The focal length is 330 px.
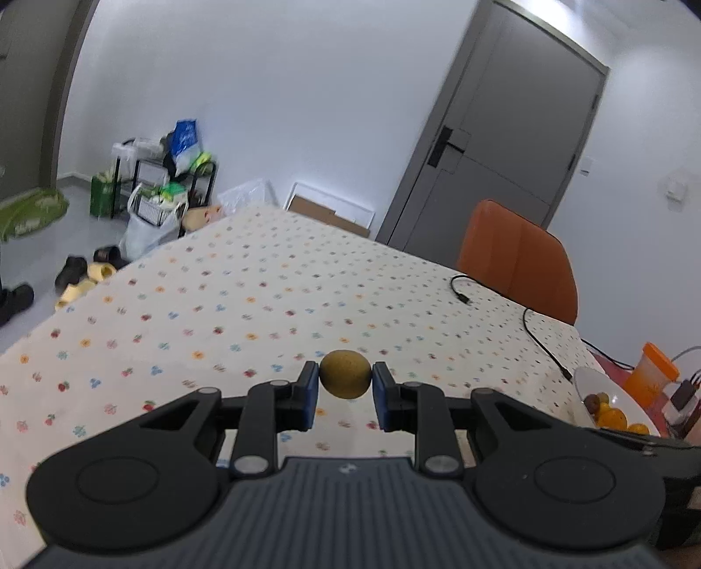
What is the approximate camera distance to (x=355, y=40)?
1314 millimetres

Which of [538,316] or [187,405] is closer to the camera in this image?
[187,405]

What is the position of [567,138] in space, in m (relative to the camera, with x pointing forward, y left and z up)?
(1.385, -1.238, 0.875)

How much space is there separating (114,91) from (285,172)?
143.1 centimetres

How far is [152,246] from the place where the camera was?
4.634 feet

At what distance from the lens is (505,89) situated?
1.334 m

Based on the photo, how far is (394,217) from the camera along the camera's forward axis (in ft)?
5.605

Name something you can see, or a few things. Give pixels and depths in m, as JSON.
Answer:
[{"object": "kiwi", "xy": [344, 374], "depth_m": 0.138}]

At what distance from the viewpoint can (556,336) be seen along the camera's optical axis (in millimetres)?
499

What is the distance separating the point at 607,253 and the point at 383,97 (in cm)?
131.1

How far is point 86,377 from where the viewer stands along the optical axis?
0.141 metres

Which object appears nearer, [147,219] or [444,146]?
[147,219]

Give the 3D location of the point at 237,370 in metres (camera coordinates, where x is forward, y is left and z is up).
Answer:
(0.205, 0.074, -0.052)

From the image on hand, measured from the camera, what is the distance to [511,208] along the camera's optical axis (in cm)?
161.4

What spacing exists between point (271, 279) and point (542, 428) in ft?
0.942

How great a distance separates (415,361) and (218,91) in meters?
1.855

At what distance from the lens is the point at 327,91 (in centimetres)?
145.6

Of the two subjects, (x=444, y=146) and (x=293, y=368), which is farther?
(x=444, y=146)
